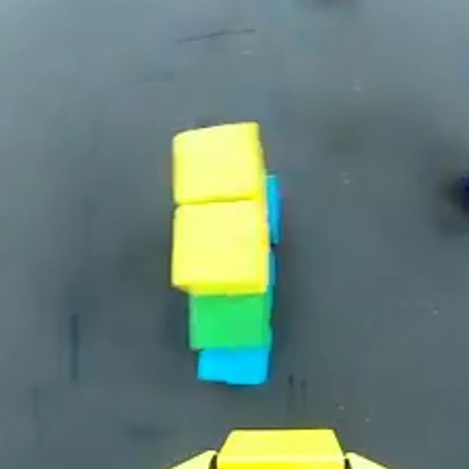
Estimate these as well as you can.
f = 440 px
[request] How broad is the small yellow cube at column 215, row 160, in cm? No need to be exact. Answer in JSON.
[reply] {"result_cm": 4}
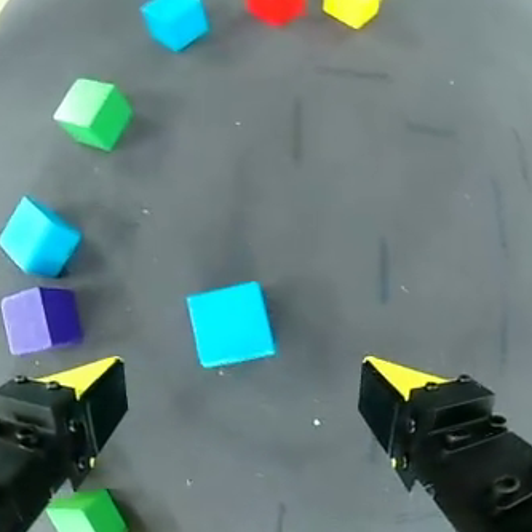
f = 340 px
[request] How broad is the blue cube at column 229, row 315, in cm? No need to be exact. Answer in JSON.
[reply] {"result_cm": 3}
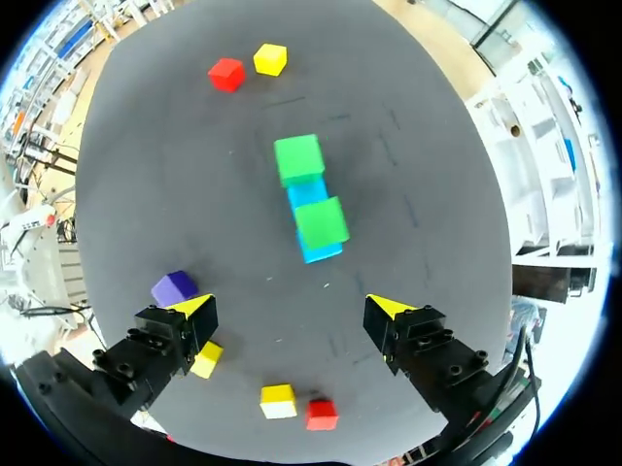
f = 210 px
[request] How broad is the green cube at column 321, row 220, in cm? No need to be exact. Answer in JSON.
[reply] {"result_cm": 3}
